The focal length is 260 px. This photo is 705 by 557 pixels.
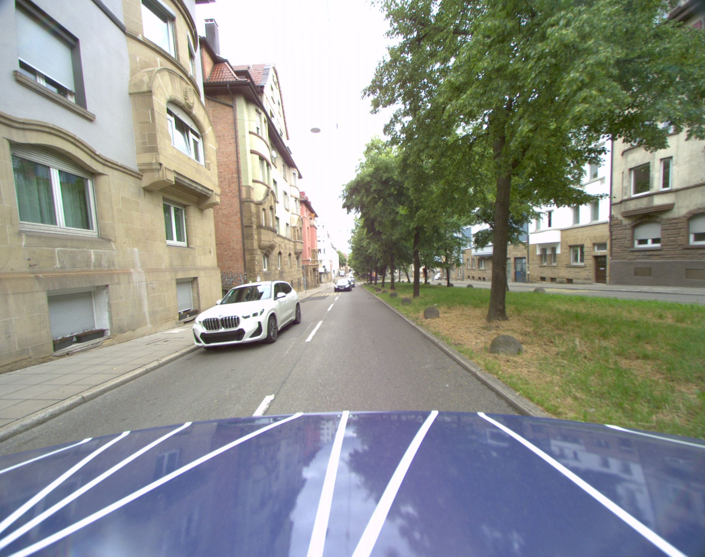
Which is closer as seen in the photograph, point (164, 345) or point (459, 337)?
point (459, 337)

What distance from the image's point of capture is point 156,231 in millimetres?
8875

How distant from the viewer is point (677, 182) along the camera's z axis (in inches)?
599

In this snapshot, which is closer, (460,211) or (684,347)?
(684,347)

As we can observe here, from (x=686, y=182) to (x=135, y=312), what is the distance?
86.6 feet

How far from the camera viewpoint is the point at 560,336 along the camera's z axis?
18.7 feet

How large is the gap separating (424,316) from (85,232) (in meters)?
10.7

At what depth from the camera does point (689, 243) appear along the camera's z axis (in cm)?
1496

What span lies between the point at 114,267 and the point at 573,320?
490 inches

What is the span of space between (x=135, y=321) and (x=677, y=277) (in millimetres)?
25948

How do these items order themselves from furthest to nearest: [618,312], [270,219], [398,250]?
[398,250] → [270,219] → [618,312]

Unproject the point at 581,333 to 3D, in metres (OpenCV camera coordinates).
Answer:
(4.94, 1.19, 5.81)

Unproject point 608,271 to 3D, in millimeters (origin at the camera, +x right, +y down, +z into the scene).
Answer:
(18284, -487, 19290)

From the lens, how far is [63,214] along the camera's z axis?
21.3ft

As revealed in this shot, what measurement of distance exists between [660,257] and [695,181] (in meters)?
4.29

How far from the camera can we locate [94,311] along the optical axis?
680 centimetres

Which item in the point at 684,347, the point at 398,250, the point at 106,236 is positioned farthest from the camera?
the point at 398,250

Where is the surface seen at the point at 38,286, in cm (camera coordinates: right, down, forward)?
(-653, 16, 530)

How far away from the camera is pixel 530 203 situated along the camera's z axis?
21.1 ft

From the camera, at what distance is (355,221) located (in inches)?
1450

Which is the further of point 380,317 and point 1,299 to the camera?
point 380,317

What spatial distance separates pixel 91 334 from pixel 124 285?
146 centimetres

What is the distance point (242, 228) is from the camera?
1742cm
